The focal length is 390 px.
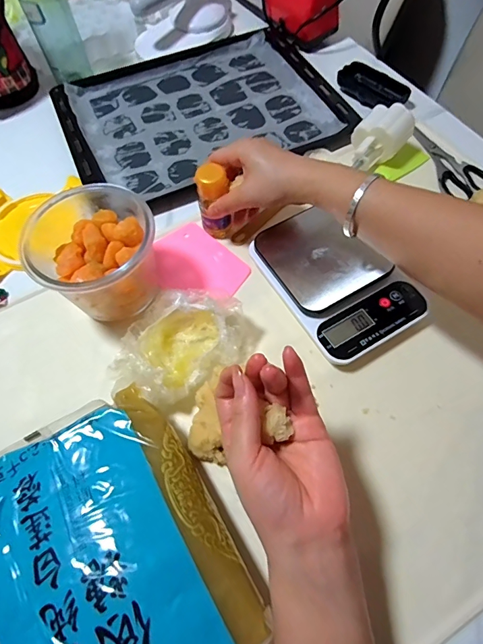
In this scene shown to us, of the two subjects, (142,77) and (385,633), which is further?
(142,77)

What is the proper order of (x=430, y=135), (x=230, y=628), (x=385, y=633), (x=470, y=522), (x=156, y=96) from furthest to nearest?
(x=156, y=96)
(x=430, y=135)
(x=470, y=522)
(x=385, y=633)
(x=230, y=628)

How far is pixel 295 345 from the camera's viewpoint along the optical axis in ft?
1.390

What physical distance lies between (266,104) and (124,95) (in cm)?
22.9

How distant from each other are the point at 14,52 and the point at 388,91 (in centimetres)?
56.7

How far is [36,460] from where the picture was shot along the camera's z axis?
33.3 cm

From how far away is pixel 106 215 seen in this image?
0.402m

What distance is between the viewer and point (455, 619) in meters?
0.310

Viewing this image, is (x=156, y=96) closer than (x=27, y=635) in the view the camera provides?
No

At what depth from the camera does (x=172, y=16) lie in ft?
2.270

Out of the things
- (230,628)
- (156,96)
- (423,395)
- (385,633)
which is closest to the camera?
(230,628)

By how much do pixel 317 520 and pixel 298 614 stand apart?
0.055 meters

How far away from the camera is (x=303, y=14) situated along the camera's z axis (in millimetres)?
624

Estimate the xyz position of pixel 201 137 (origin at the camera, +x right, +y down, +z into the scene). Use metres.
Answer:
(-0.060, -0.274, 0.584)

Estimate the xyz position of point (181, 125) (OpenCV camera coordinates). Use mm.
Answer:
(-91, -295, 592)

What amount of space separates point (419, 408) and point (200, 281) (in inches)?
10.65

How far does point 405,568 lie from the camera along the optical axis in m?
0.329

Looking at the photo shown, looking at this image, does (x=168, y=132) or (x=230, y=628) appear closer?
(x=230, y=628)

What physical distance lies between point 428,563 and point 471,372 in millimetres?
181

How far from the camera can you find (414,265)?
34.5cm

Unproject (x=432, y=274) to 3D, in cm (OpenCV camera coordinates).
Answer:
(16.3, -4.0, 33.4)

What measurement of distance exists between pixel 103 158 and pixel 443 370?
1.706ft

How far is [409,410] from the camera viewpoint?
0.385 metres
